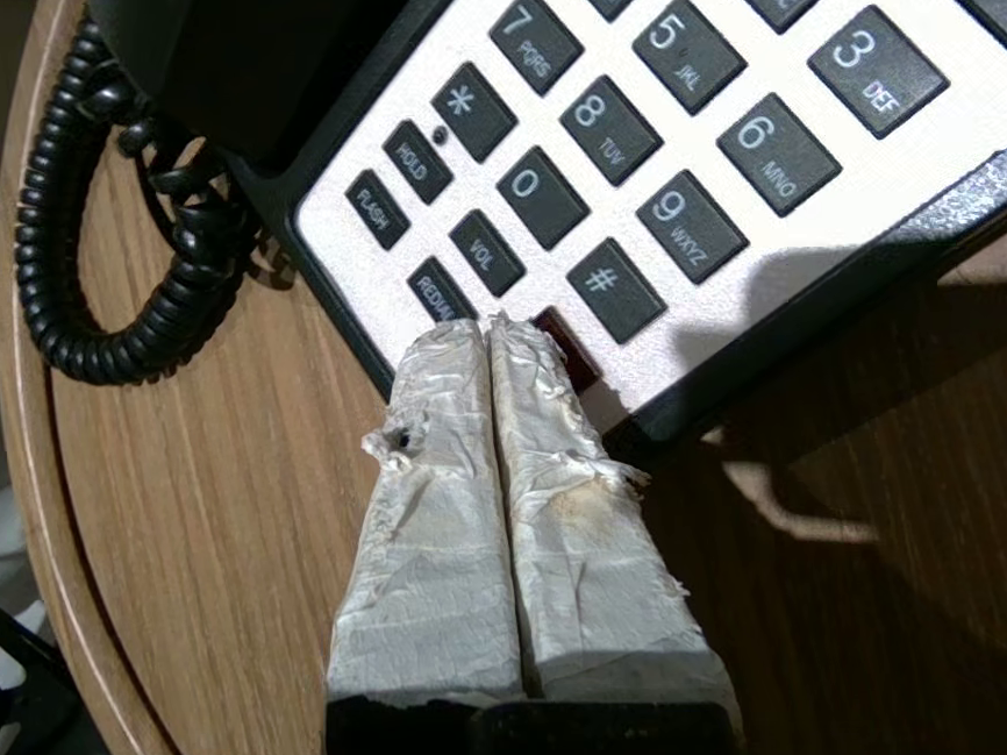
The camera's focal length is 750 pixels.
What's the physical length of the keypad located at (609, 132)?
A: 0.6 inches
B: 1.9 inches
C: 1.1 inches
A
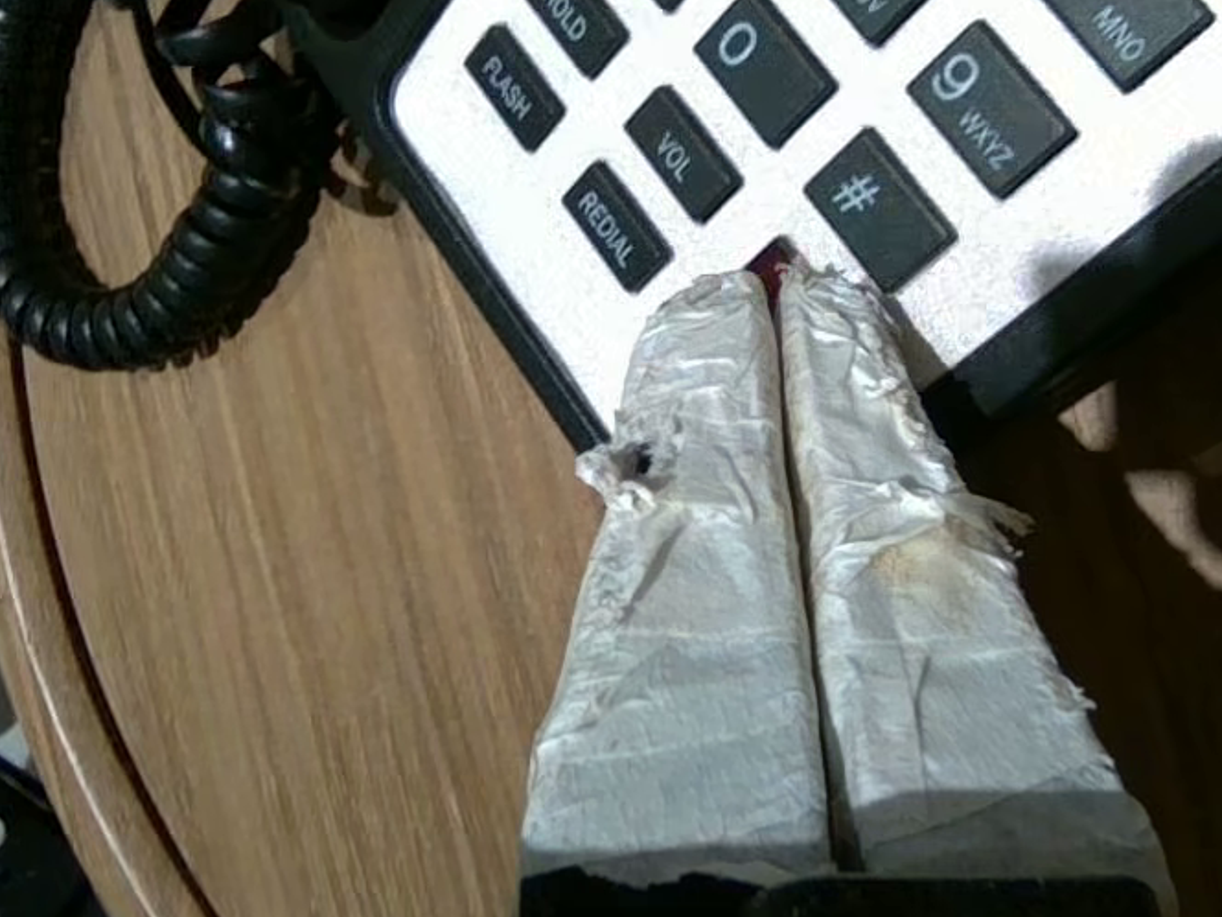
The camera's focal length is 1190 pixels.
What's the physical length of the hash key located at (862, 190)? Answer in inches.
0.6 inches
